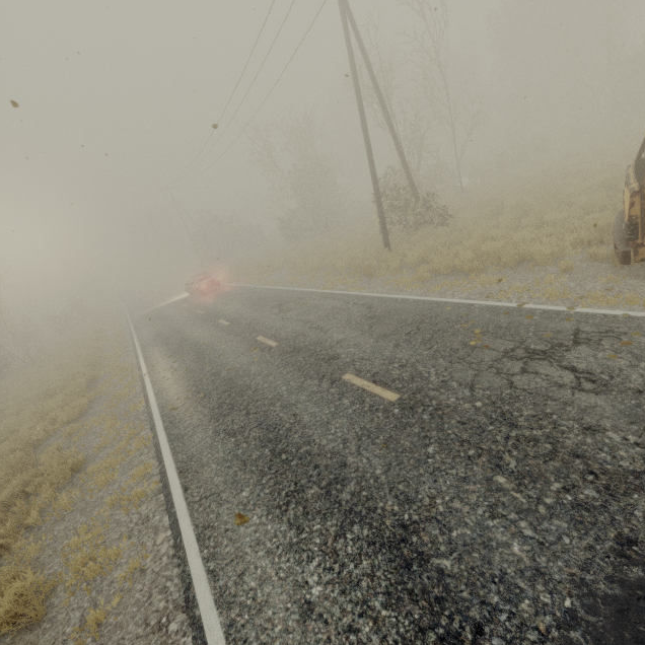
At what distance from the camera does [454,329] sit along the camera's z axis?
682 centimetres

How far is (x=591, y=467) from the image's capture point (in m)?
3.34

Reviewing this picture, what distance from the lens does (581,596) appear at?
2.53m

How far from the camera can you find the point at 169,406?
8774 millimetres

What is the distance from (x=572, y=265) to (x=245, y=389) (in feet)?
27.0

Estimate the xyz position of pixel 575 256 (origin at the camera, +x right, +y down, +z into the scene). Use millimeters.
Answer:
(6447, -1700, 8275)

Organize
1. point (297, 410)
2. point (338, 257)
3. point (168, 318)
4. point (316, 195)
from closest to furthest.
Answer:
point (297, 410)
point (338, 257)
point (168, 318)
point (316, 195)

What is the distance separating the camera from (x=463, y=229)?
13.7 m

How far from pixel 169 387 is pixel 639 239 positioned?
1189 cm

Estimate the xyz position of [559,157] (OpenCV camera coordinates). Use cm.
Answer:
(1522, -1062, 2087)

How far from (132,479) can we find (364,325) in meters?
6.18

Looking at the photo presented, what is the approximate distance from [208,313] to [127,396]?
6898mm

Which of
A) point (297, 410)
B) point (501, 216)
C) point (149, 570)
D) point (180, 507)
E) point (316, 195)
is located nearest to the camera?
point (149, 570)

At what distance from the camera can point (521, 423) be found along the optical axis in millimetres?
4111

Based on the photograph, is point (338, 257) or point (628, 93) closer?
point (338, 257)

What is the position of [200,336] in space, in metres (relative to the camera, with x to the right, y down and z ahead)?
(-5.22, 0.57, 13.83)

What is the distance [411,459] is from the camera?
4.25 meters

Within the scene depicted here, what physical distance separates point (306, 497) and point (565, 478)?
118 inches

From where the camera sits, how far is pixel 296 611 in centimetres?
324

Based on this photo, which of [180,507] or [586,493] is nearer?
[586,493]

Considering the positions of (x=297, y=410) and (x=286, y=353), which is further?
(x=286, y=353)
